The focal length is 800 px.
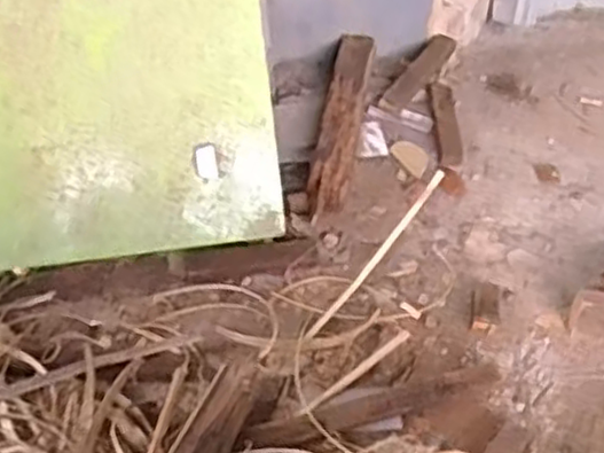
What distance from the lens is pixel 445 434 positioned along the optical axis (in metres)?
0.903

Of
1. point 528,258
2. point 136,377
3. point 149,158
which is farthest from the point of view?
point 528,258

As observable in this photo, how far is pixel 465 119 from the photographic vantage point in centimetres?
127.0

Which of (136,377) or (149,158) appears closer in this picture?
(136,377)

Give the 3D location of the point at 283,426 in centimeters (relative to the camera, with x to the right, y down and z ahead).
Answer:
(-1.8, 22.1, 88.5)

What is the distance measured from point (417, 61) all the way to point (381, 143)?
0.207 m

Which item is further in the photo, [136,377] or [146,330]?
[146,330]

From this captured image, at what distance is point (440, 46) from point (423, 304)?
52.9 cm

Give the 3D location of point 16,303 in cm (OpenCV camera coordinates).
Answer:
(-33.7, 9.4, 99.5)

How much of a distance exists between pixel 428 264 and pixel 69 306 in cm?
45.5

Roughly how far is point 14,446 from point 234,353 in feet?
0.858

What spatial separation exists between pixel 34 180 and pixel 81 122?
0.279ft

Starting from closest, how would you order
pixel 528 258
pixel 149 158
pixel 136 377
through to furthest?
1. pixel 136 377
2. pixel 149 158
3. pixel 528 258

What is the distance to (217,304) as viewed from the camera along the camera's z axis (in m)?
1.020

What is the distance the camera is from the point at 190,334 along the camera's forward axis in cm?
97.2

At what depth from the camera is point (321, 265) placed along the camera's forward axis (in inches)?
41.38

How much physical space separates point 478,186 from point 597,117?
27.5cm

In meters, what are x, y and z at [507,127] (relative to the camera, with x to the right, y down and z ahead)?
(0.329, -0.156, 1.264)

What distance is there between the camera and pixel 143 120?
0.965 metres

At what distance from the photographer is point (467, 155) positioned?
47.79 inches

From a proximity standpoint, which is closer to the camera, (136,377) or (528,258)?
(136,377)

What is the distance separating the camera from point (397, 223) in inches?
43.47

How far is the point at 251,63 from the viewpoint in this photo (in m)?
0.964
